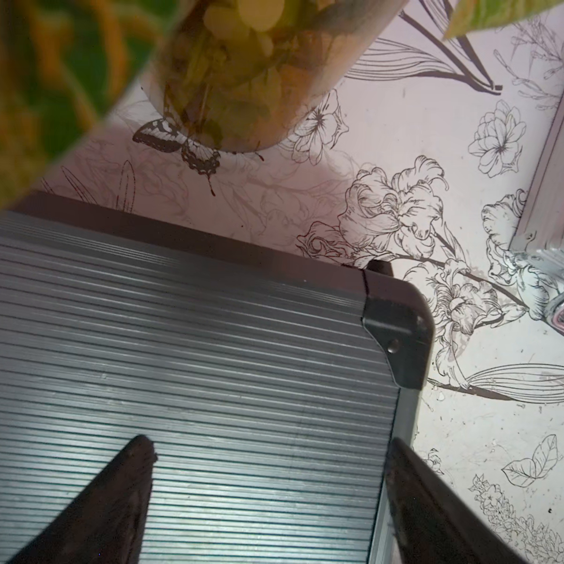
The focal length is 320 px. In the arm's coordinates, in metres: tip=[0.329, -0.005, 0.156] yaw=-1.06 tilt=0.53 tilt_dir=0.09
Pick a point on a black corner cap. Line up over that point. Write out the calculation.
Black corner cap: at (395, 322)
Going straight down, the gripper lands at: (246, 394)
Gap right in the image ≈ 0.070 m
Gap up in the image ≈ 0.029 m
Image right, in the arm's axes = (cos(yaw), sin(yaw)) = (cos(-1.06), sin(-1.06)) = (0.489, -0.872)
Image up, in the arm's axes = (-sin(yaw), cos(yaw)) = (0.872, 0.489)
Move = gap right × image right + gap up × image up = 0.070 × (0.489, -0.872) + 0.029 × (0.872, 0.489) = (0.060, -0.047) m
Target = tip + move = (0.329, -0.005) + (0.060, -0.047) = (0.389, -0.052) m
Distance to move = √(0.060² + (-0.047)²) = 0.076 m
Already lined up (within 0.02 m)? 0.076 ≥ 0.02, so no
